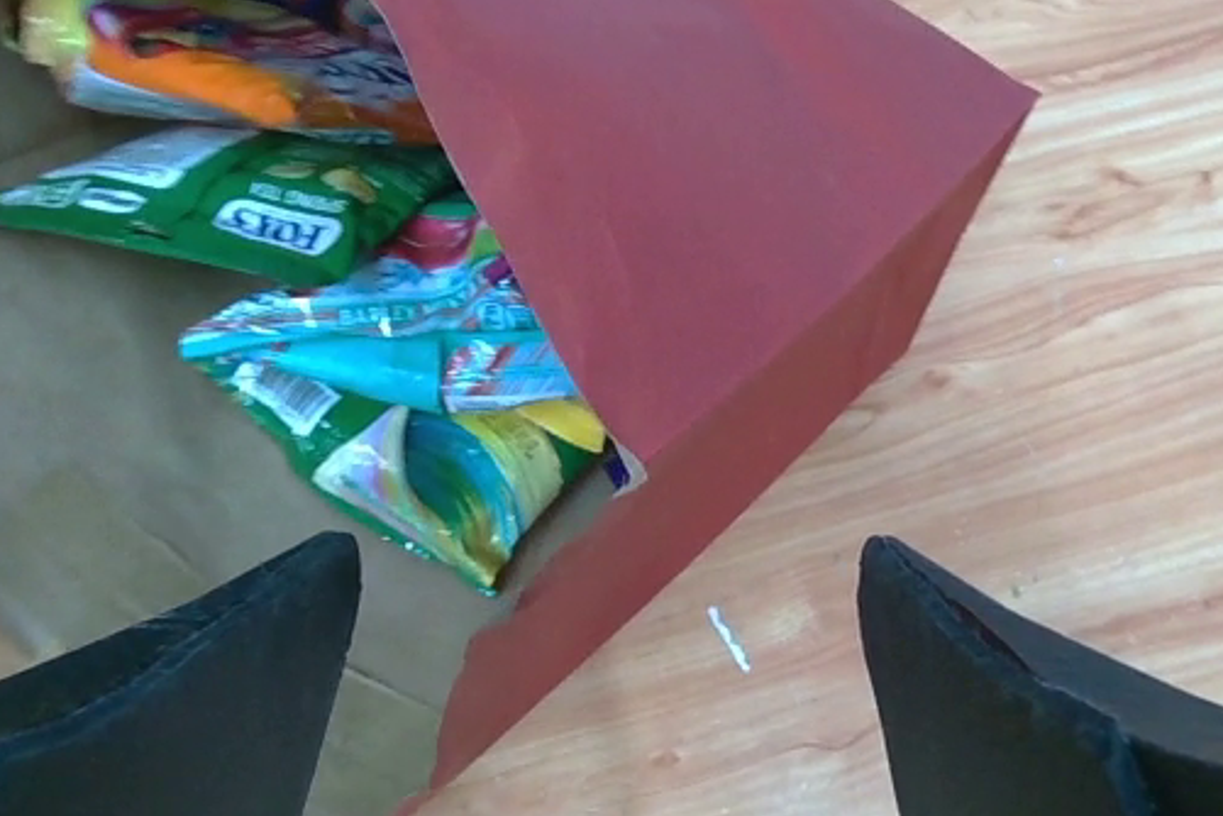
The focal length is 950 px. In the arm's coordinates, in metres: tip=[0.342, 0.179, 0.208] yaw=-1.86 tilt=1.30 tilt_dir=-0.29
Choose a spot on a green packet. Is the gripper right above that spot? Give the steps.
Green packet: pixel (279, 206)
Going straight down, the gripper lands at: (621, 735)
Gap right in the picture ~ -0.103 m
Gap up in the picture ~ 0.140 m
Picture right, in the arm's axes = (cos(yaw), sin(yaw)) = (cos(-1.86), sin(-1.86)) = (-0.285, -0.958)
Picture up, in the arm's axes = (-sin(yaw), cos(yaw)) = (0.958, -0.285)
Move = gap right * picture right + gap up * picture up = -0.103 * (-0.285, -0.958) + 0.140 * (0.958, -0.285) = (0.163, 0.059) m
Goal = tip + move = (0.342, 0.179) + (0.163, 0.059) = (0.505, 0.238) m
Length of the move = sqrt(0.163**2 + 0.059**2) = 0.173 m
Lined up (within 0.02 m)? 0.173 >= 0.02, so no
